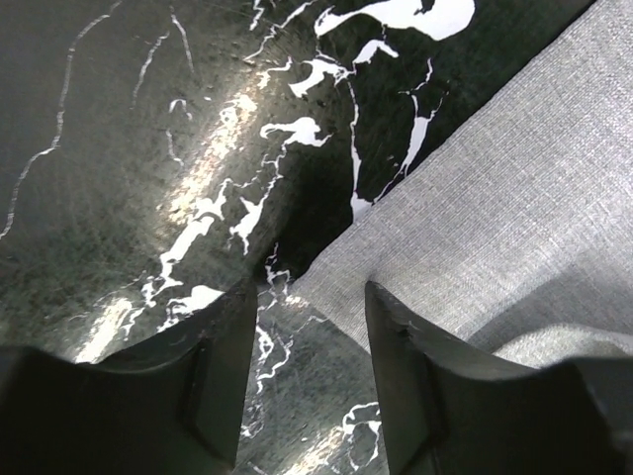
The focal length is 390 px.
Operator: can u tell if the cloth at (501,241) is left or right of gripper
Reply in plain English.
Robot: With the gripper as reference, the cloth sits to the right.
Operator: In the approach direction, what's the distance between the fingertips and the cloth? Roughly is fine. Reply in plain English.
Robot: To be level with the cloth, the gripper must still advance 1 centimetre.
